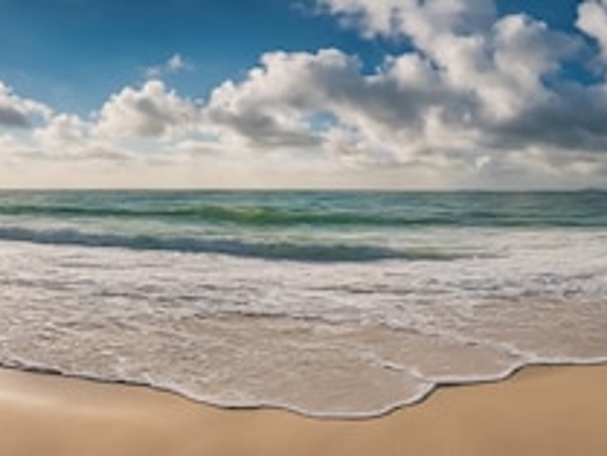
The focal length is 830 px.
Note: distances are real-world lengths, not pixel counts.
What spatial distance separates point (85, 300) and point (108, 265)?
5198 millimetres

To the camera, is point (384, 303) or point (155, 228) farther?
point (155, 228)

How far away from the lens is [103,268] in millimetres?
15290

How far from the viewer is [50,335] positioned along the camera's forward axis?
8450 millimetres

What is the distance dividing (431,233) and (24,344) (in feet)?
77.9

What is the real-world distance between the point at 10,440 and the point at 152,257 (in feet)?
44.7

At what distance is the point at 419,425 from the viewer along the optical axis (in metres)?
5.97

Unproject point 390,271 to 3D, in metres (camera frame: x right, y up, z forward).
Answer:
(1.63, -0.85, 16.43)

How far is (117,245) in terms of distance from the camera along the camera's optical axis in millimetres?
23187

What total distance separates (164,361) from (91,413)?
1.72 m

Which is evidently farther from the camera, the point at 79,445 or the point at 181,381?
the point at 181,381

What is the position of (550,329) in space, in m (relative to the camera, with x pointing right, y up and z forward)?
(2.73, -1.14, 9.75)

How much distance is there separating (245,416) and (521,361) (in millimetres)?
3164

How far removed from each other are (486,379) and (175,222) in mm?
30638

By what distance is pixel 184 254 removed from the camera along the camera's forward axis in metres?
20.0

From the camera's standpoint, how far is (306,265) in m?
17.7

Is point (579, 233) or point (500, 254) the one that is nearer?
point (500, 254)

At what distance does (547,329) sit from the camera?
32.0 ft

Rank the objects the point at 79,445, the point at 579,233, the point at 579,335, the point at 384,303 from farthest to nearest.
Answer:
1. the point at 579,233
2. the point at 384,303
3. the point at 579,335
4. the point at 79,445

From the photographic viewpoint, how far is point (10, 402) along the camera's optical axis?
6.02m

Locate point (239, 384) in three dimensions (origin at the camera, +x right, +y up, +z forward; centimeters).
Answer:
(-55, -130, 684)

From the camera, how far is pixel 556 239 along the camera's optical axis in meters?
27.7

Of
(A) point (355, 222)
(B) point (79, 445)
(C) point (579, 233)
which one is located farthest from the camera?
(A) point (355, 222)
